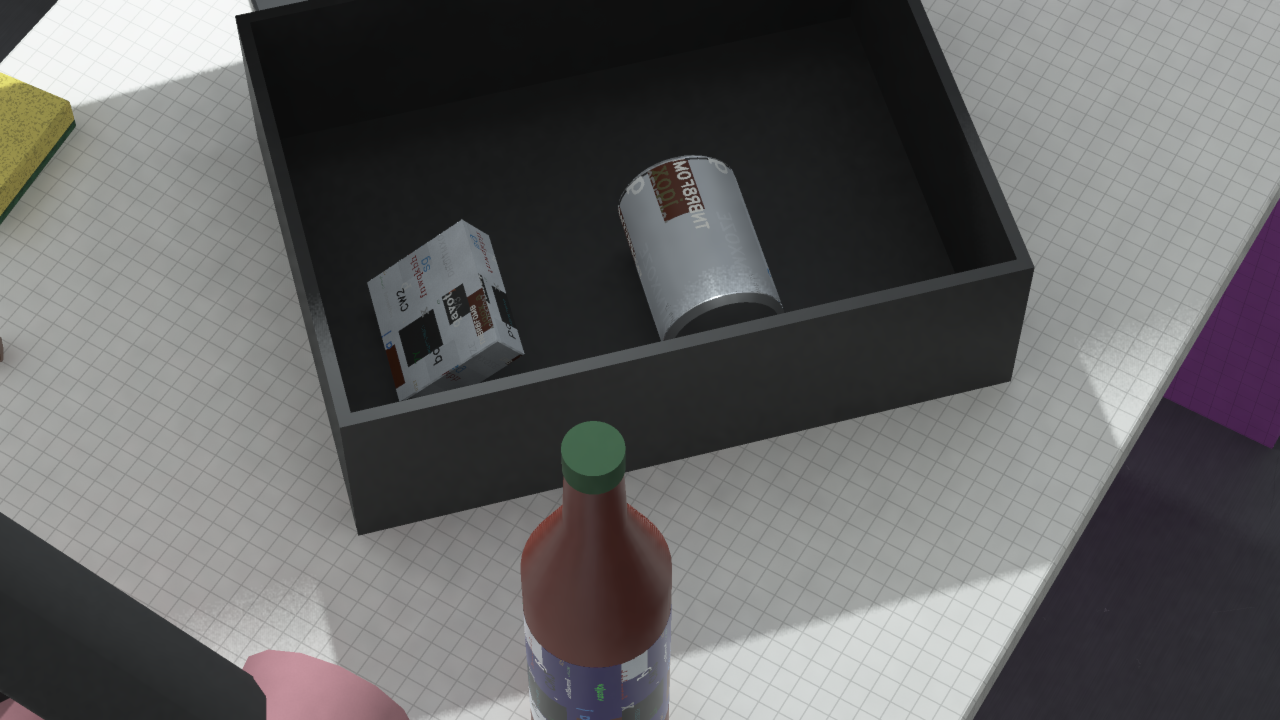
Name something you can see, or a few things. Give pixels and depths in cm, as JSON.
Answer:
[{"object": "box", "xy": [445, 314], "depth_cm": 165.0}]

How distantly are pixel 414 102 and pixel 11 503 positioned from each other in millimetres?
364

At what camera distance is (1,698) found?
1397 mm

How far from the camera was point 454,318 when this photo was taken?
1.645 metres

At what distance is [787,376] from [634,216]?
0.144m

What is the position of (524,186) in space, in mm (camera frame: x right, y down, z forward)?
(-72, -109, 1760)

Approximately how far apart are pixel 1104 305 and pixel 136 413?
0.588 metres

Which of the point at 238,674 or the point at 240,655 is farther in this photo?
the point at 240,655

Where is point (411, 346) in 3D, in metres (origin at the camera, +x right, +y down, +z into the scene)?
(-0.135, -0.008, 1.657)

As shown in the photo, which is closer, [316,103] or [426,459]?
[426,459]

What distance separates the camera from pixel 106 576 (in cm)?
161.3

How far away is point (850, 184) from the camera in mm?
1761

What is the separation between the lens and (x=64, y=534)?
162.8 centimetres

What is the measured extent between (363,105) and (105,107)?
169 mm

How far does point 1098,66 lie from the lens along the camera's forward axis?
1816 millimetres

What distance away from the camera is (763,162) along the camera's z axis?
177.0 cm

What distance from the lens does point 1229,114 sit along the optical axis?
5.889 ft

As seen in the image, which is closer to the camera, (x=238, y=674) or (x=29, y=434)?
(x=238, y=674)
